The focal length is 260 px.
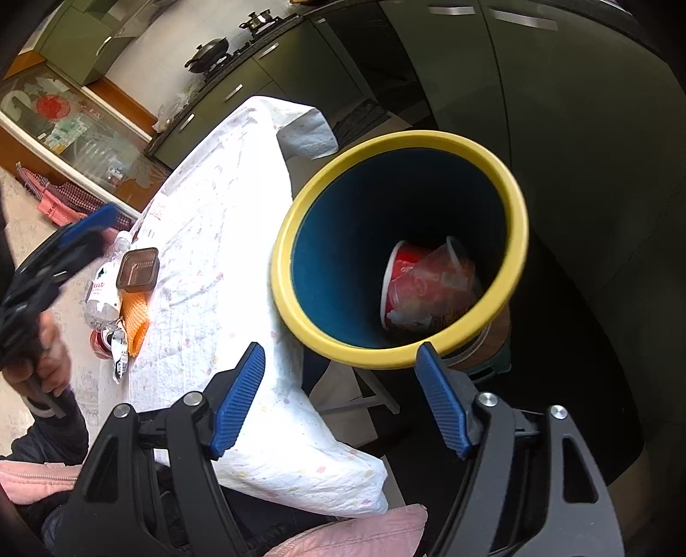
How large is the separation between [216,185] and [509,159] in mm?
679

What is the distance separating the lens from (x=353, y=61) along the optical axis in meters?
1.023

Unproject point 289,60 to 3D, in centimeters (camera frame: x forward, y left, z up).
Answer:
(109.1, 28.6, 125.7)

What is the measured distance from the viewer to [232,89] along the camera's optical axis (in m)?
1.134

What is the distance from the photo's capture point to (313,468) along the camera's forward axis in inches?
6.72

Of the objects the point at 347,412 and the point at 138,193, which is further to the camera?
the point at 138,193

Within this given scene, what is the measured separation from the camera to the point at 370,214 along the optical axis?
1.034ft

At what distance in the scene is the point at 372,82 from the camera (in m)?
1.065

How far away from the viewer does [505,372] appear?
601 mm

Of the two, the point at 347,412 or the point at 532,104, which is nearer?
the point at 532,104

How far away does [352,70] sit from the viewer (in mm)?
1154

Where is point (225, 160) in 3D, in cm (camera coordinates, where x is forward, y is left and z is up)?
(35.1, 17.7, 18.6)

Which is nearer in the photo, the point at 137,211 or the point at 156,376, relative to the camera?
the point at 156,376

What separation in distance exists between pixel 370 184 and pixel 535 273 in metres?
0.667

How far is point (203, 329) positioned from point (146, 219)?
358mm

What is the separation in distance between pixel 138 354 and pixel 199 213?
8.64 inches

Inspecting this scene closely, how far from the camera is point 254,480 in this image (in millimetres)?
147

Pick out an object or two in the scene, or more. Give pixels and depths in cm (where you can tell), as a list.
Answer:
- table (206,222): 28.9 cm
- yellow-rimmed bin (300,330): 20.7 cm
- brown lidded box (138,269): 30.9 cm
- orange cloth (135,326): 28.2 cm
- clear plastic bottle (105,291)
- red paper cup (397,274): 31.4 cm
